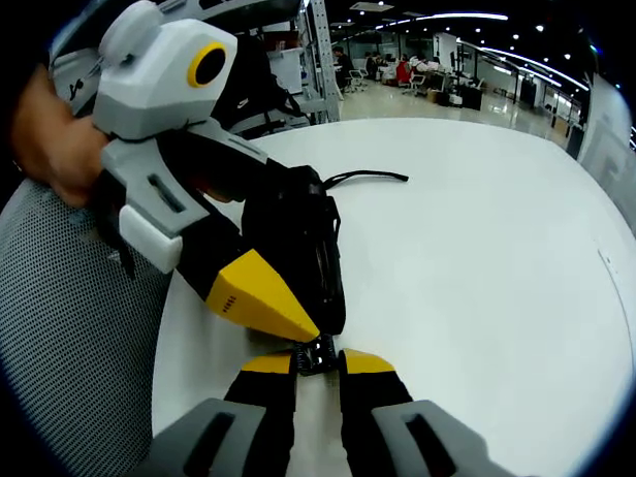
Query: What's the depth of the tape measure near x=318, y=355 in this frame? I need it in centimetres.
Result: About 11.1 cm.
Query: What's the depth of the point at x=170, y=395 in this frame? I need it in centimetres.
Result: About 10.3 cm.
Query: How far from the camera would you say the point at x=459, y=295 is? I need it in centimetres.
Result: About 13.5 cm.
Query: Is distance camera to the point at x=422, y=298 smaller than 30 cm?
Result: Yes.
